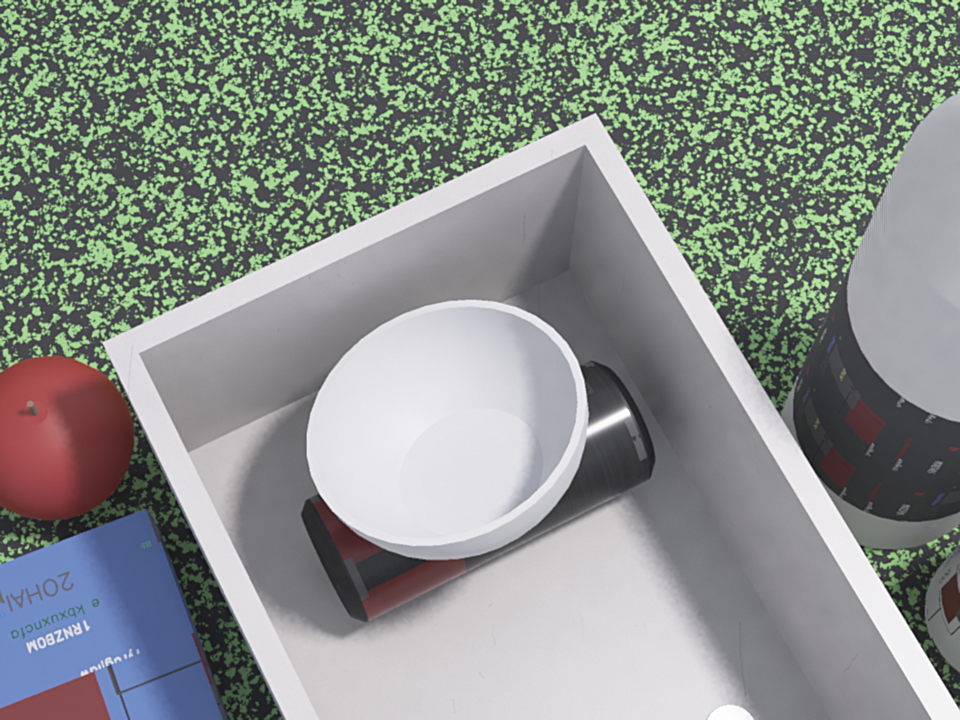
Find the distance between the bowl at x=449, y=429 and pixel x=321, y=627. -> Somewhere around 9.9 centimeters.
Work out how far the bowl at x=449, y=429 is from the camera's viewpoint. -> It's about 74.9 centimeters away.
What is the direct line distance between pixel x=624, y=359 and pixel x=8, y=259? -> I'd say 26.6 centimeters.
How far is pixel x=367, y=430 from where the picture was taken? -> It's 74.3 centimeters away.
How far do you reckon pixel x=945, y=666 is from pixel x=864, y=220? -> 19.6 centimeters or so.
Quick check: how far is pixel x=367, y=430 from pixel x=658, y=380? -> Somewhere around 12.1 centimeters.
